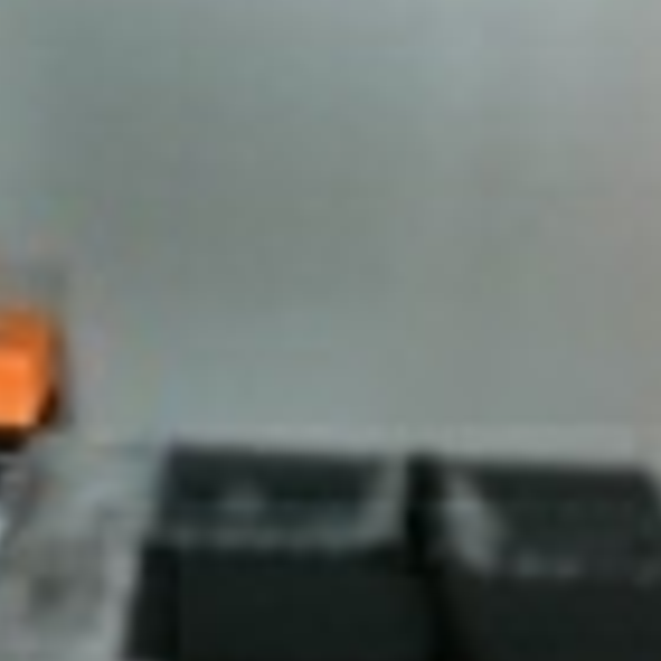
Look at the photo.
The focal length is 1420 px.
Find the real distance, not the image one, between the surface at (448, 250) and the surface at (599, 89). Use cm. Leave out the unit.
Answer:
3.7
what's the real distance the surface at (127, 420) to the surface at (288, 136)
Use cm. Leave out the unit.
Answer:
6.2
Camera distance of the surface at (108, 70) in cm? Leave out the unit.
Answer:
23.4
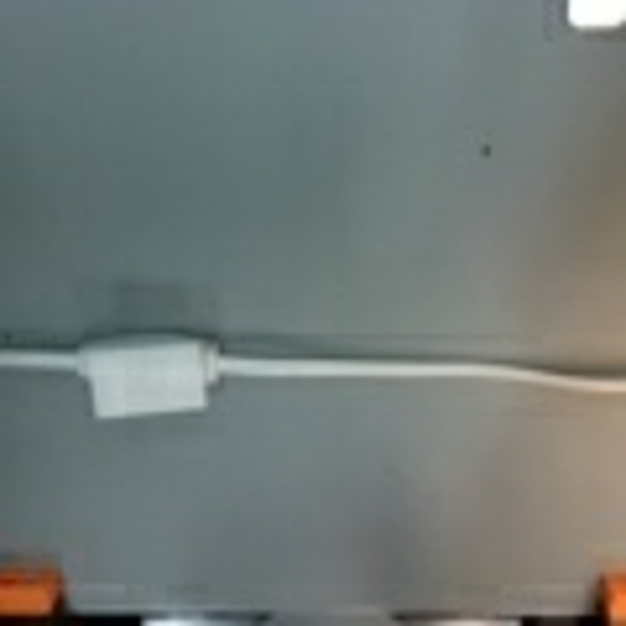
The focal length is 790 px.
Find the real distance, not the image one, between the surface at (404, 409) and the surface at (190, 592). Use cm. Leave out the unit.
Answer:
14.4
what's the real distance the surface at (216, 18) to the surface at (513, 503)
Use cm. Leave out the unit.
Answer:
24.4
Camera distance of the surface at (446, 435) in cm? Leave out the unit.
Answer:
35.7
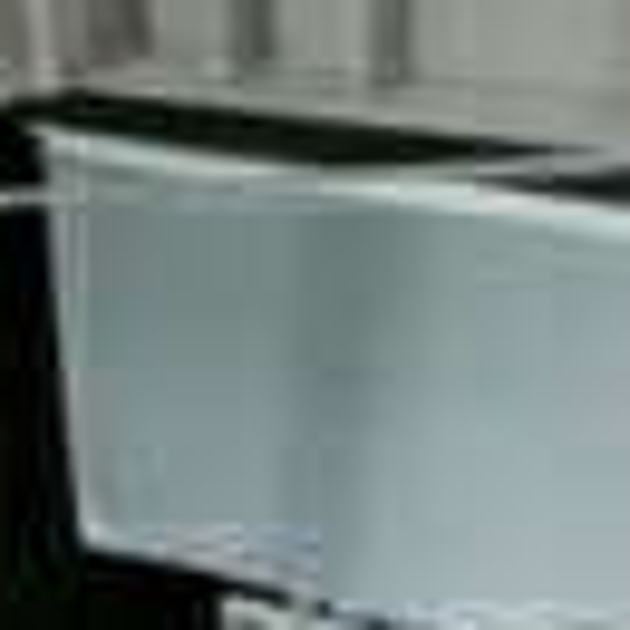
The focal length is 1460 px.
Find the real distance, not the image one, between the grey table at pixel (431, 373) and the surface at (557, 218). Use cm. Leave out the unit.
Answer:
6.5
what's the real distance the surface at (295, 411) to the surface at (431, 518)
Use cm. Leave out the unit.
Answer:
5.2
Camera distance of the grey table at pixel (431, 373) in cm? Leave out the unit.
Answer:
41.8
